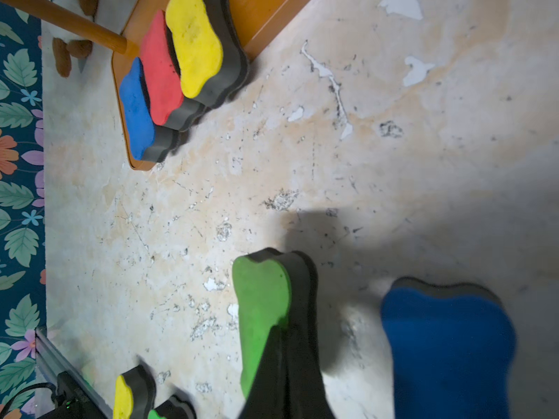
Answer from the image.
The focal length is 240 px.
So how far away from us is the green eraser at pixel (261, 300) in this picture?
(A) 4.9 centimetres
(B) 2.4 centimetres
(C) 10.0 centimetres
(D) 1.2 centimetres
C
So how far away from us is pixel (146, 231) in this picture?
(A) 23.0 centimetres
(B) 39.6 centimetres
A
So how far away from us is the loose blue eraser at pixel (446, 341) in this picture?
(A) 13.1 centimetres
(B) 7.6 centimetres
B
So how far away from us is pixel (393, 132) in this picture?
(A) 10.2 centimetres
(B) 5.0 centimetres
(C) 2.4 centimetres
A
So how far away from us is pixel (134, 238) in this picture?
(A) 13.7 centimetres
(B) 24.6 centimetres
B
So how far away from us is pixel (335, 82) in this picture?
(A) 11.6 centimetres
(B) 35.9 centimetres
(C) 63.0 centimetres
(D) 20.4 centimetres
A
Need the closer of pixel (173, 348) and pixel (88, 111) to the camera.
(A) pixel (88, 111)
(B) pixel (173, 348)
B
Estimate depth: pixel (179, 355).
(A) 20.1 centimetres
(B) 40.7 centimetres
A
